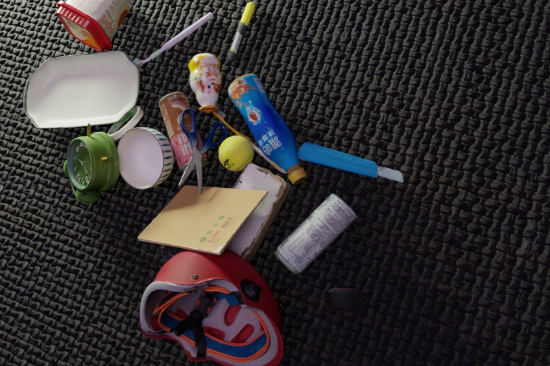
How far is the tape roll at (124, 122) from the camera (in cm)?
116.4
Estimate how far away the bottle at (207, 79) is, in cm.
113.5
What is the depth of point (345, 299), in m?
0.96
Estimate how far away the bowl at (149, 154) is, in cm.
112.7
